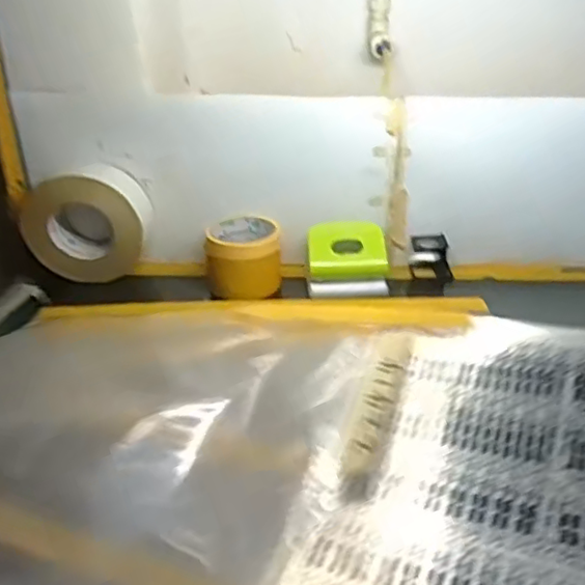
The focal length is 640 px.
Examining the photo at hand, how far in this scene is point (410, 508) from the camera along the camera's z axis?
383 mm

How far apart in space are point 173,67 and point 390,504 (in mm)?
781

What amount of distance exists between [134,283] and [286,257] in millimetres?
209

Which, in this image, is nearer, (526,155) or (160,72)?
(526,155)

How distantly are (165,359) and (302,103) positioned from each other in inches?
16.67

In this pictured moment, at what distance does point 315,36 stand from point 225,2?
0.139 m

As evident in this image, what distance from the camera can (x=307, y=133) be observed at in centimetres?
80.9

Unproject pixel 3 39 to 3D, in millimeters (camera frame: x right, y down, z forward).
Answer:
(-329, -290, 752)

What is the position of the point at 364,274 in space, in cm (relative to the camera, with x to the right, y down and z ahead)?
(9.1, -2.3, 80.3)

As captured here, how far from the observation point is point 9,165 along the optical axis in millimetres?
806

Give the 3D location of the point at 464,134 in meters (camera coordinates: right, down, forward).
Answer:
(0.237, -0.219, 0.860)

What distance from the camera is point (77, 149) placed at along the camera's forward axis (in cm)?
81.5

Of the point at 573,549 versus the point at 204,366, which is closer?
the point at 573,549

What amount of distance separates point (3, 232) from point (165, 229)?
245 mm

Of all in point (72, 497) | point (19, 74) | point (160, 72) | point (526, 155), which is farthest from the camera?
point (160, 72)

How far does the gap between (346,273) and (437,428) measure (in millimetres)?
399

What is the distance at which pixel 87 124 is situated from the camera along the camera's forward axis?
808 mm

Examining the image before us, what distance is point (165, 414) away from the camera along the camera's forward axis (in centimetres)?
47.8

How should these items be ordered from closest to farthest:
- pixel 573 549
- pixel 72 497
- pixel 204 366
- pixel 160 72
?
pixel 573 549 → pixel 72 497 → pixel 204 366 → pixel 160 72

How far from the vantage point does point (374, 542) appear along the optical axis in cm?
37.0

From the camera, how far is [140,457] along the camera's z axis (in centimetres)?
45.1

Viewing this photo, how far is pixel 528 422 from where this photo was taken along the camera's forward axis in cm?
40.5

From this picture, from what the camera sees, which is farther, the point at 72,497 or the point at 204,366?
the point at 204,366
